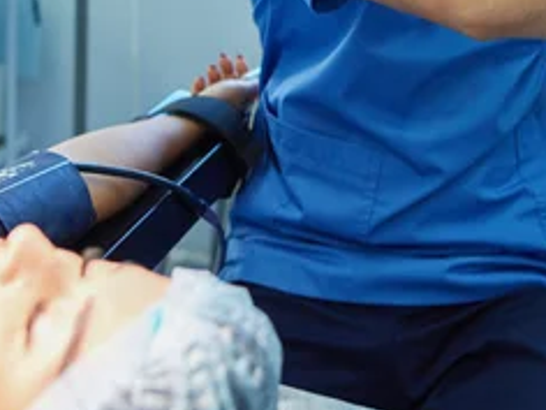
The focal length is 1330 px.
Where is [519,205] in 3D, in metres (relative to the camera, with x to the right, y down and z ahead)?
(0.29, 0.00, 1.58)

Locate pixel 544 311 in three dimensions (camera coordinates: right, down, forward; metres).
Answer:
(0.31, 0.12, 1.51)

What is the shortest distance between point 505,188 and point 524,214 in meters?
0.04

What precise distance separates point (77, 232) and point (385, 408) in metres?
0.39

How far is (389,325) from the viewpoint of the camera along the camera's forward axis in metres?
1.52

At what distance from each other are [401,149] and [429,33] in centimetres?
14

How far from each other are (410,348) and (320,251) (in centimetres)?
16

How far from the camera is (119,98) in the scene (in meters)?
3.09

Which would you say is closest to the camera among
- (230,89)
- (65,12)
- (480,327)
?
(480,327)

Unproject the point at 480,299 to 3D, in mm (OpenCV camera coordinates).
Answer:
(242, 111, 1547)

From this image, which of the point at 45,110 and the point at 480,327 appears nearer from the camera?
the point at 480,327

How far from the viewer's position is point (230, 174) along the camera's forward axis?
5.41ft

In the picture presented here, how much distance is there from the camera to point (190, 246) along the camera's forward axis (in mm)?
3103

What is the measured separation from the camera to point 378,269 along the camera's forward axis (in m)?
1.54

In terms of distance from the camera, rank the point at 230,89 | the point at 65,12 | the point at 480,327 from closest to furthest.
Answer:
the point at 480,327, the point at 230,89, the point at 65,12

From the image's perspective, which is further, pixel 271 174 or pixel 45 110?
pixel 45 110

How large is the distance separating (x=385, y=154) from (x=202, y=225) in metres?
1.47

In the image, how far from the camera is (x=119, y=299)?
2.99 feet

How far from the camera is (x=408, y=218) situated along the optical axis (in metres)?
1.56

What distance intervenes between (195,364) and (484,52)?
0.90 m

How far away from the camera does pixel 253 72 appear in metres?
2.01

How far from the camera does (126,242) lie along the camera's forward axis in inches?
54.1

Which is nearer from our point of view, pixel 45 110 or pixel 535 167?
pixel 535 167
